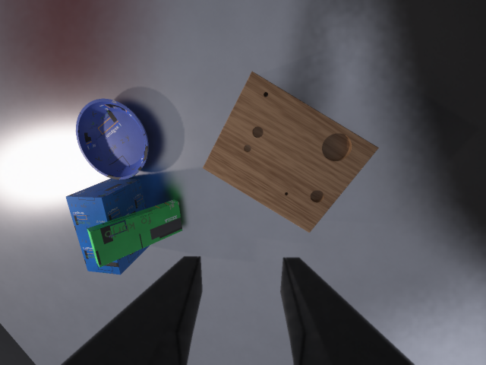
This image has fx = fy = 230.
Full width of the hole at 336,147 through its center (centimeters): 3
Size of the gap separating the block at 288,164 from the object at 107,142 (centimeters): 9
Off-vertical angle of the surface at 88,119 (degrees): 35
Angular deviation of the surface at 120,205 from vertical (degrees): 0
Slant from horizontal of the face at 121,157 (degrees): 0
